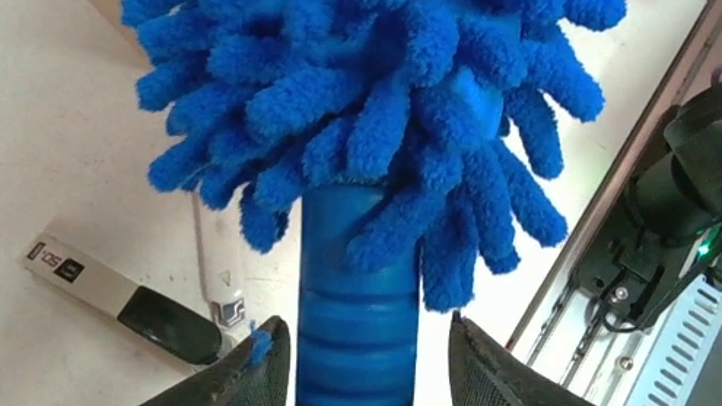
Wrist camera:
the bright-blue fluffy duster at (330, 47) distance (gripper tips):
74 mm.
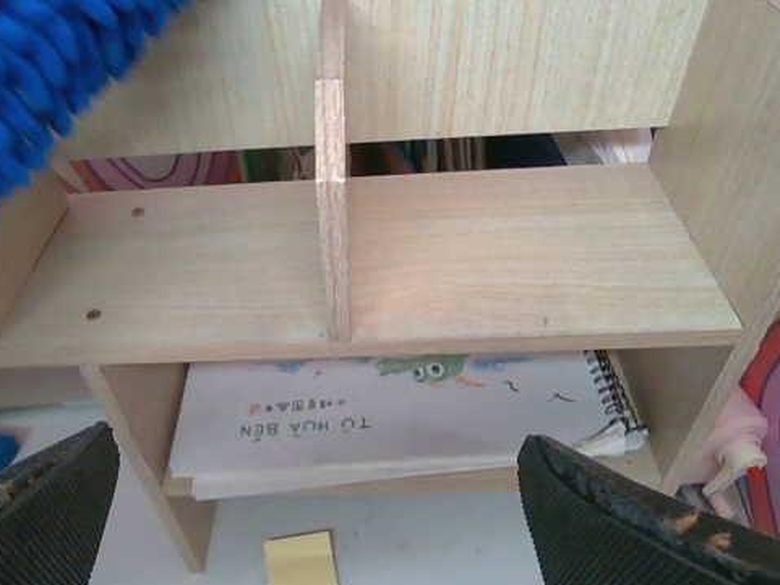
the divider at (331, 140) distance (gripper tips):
142 mm.
